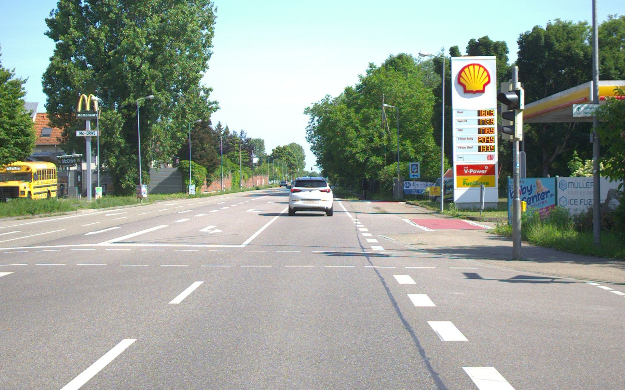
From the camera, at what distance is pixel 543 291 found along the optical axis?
15351 mm

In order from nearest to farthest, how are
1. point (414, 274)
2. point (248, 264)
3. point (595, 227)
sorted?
point (414, 274) < point (248, 264) < point (595, 227)

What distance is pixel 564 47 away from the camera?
262 feet

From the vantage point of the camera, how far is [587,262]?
20.9 m

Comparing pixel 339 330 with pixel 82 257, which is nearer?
pixel 339 330

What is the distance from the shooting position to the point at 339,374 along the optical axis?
8.65 m

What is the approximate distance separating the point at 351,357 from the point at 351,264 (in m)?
10.4

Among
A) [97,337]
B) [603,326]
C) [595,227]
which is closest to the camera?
[97,337]

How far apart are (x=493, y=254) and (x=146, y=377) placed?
15.3m

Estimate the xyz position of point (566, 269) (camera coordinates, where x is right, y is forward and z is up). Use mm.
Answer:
(4418, 19220, -1341)

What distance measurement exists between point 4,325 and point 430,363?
484 centimetres

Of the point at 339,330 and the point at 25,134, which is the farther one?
the point at 25,134

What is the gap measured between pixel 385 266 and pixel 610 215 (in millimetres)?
9659

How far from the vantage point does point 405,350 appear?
9.93m

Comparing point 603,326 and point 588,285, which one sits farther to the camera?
point 588,285

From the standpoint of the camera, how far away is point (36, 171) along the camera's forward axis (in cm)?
7041

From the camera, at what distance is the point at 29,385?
26.9 feet

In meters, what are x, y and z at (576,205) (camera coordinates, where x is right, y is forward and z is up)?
(7.76, 32.54, -0.41)

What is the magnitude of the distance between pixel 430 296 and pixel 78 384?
280 inches

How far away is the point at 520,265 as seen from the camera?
20042 mm

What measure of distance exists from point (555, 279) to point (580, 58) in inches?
2560

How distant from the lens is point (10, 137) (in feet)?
188

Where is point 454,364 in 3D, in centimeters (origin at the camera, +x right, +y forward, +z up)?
(118, 911, -141)
